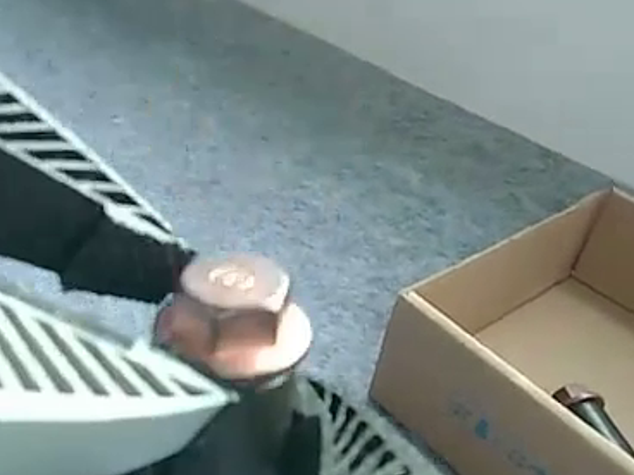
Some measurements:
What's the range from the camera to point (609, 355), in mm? 337 millimeters, roughly.
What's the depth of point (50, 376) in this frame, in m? 0.077 meters.
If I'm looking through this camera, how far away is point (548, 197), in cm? 45.0 centimeters or so.
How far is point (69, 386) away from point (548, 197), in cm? Around 40.5 centimeters, point to point.
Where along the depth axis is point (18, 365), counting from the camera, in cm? I'd say 7.5 centimeters.
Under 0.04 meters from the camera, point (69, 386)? no
